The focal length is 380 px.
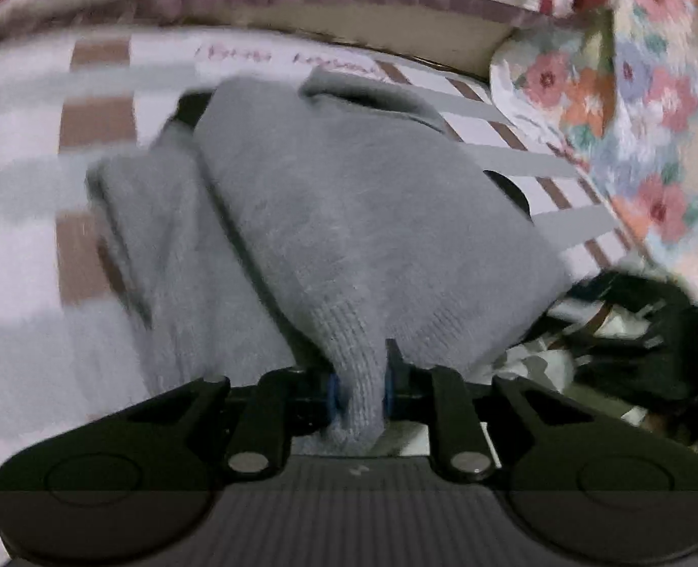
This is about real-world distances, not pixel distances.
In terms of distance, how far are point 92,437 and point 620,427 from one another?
11.4 centimetres

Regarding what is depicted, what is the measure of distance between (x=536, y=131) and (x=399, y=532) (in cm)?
85.1

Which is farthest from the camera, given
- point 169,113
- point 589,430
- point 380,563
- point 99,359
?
point 169,113

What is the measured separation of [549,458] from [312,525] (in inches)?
1.76

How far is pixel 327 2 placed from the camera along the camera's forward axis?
0.479 meters

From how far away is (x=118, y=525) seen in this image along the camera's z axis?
0.140ft

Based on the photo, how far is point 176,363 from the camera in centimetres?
17.1

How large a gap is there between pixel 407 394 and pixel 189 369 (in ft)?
0.385

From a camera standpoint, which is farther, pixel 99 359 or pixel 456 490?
pixel 99 359

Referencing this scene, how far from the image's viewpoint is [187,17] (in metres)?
0.384

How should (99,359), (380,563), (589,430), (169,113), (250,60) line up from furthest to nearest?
(250,60) → (169,113) → (99,359) → (589,430) → (380,563)

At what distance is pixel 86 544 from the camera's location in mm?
37

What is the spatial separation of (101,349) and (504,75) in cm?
86.3

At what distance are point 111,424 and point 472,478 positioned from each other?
0.247 feet

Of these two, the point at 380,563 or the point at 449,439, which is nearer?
the point at 380,563

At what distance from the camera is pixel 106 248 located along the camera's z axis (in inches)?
7.80

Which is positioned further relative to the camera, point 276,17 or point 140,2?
point 276,17

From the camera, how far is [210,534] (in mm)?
46

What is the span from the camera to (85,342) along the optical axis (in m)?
0.164

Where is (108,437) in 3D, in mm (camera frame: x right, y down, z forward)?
(-51, 32, 63)

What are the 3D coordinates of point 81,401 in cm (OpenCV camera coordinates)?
(-13.5, 5.9, 14.9)

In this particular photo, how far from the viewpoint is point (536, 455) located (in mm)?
60

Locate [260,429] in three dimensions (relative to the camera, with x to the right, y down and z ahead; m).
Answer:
(-0.019, 0.031, 0.075)
